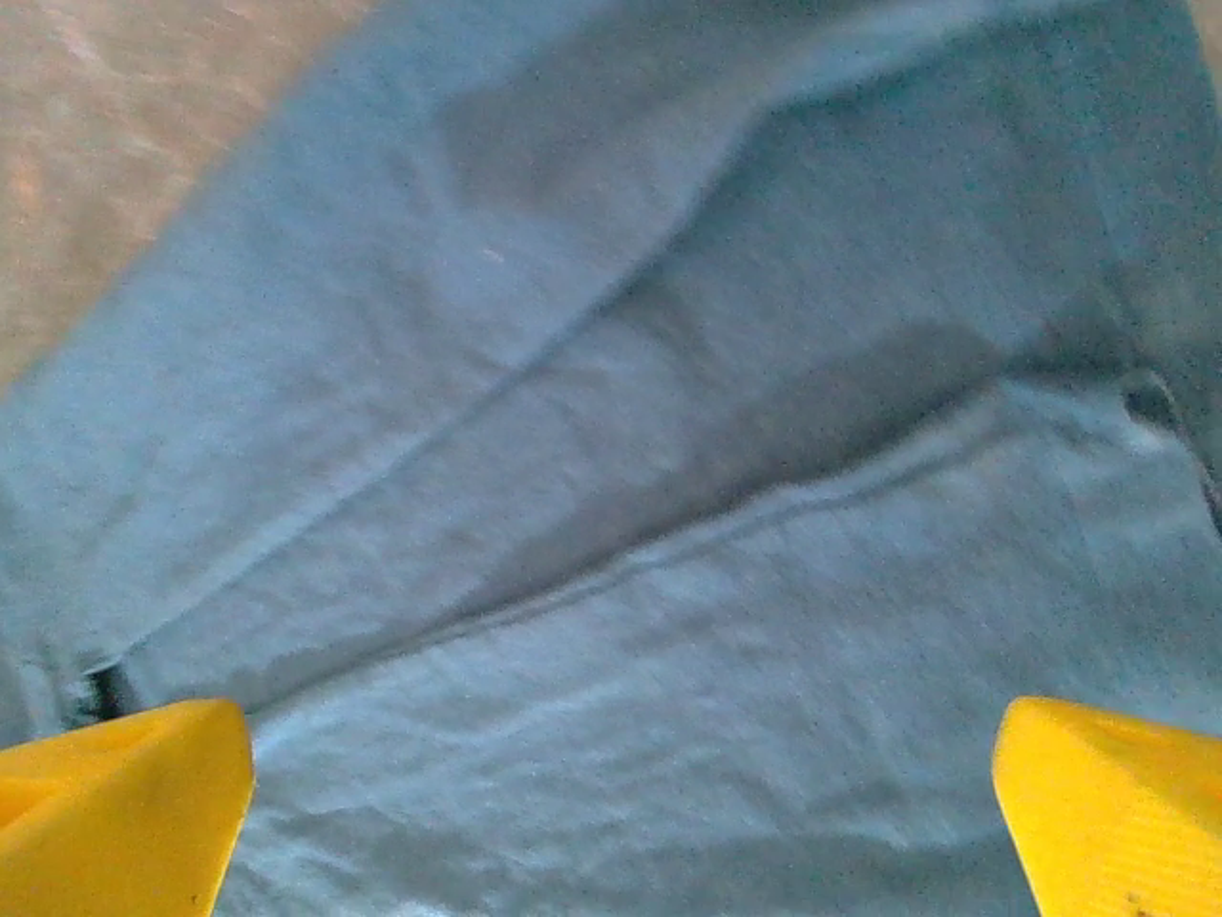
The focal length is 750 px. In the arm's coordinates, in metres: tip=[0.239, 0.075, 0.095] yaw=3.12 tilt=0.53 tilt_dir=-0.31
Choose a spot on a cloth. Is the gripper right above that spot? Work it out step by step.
Cloth: pixel (621, 430)
Going straight down, the gripper lands at: (804, 518)
Gap right in the image ≈ -0.043 m
Gap up in the image ≈ 0.014 m
Image right, in the arm's axes = (cos(yaw), sin(yaw)) = (cos(3.12), sin(3.12)) = (-1.000, 0.022)
Image up, in the arm's axes = (-sin(yaw), cos(yaw)) = (-0.022, -1.000)
Move = gap right × image right + gap up × image up = -0.043 × (-1.000, 0.022) + 0.014 × (-0.022, -1.000) = (0.043, -0.015) m
Goal = tip + move = (0.239, 0.075) + (0.043, -0.015) = (0.282, 0.060) m
Distance to move = √(0.043² + (-0.015)²) = 0.046 m
Lined up (within 0.02 m)? 0.046 ≥ 0.02, so no
